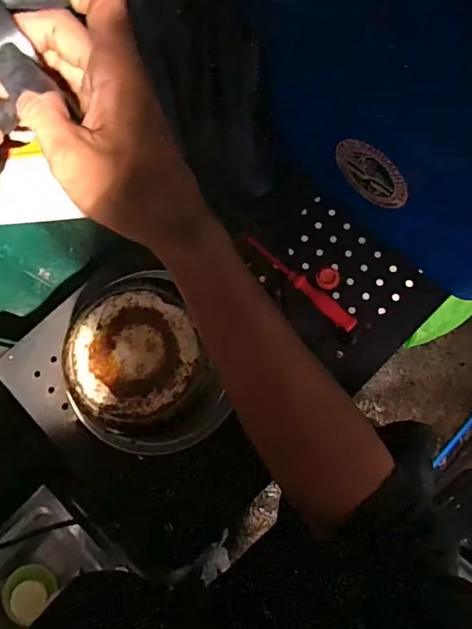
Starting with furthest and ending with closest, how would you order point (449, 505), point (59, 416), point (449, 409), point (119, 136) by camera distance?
point (449, 409), point (449, 505), point (59, 416), point (119, 136)

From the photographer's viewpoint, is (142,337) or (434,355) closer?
(142,337)

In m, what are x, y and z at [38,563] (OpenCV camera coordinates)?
(-0.556, 0.700, 1.374)

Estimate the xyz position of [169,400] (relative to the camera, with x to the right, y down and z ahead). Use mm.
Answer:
(-62, 80, 447)

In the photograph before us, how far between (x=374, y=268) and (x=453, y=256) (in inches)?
3.59

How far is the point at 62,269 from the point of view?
2.217ft

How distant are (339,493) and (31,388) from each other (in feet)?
1.285

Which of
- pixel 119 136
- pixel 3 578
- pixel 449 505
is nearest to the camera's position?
pixel 119 136

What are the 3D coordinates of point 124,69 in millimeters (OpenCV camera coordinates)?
(-51, -112, 211)

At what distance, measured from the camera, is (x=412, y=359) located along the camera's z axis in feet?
6.408

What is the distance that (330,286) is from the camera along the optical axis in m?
0.537

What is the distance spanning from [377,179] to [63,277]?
46.1 cm

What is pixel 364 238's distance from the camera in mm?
556

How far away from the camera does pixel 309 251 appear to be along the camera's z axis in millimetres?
551

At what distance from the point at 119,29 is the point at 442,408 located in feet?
6.526

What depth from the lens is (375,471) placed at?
281mm

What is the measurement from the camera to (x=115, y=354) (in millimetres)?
459

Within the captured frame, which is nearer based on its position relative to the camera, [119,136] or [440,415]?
[119,136]

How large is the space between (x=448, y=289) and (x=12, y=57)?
482 mm

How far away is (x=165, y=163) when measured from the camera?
23.6 cm

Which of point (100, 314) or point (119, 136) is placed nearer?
point (119, 136)

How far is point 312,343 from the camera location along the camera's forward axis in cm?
53.3
